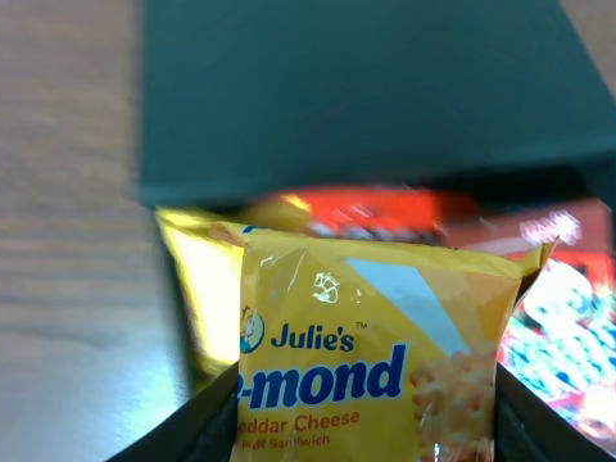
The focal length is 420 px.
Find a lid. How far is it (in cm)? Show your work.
Pixel: (311, 91)
Opposite edges: (143, 103), (614, 103)
Span in pixels = 614 - 143 = 471 px
Physical span ≈ 19.3 cm
Depth = focal length * physical span / span in pixels = 420 * 19.3 / 471 = 17.2 cm
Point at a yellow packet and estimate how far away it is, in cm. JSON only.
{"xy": [376, 316], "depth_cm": 7.9}
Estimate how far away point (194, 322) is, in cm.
15.2
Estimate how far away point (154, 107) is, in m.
0.15
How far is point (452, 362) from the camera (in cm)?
8.0
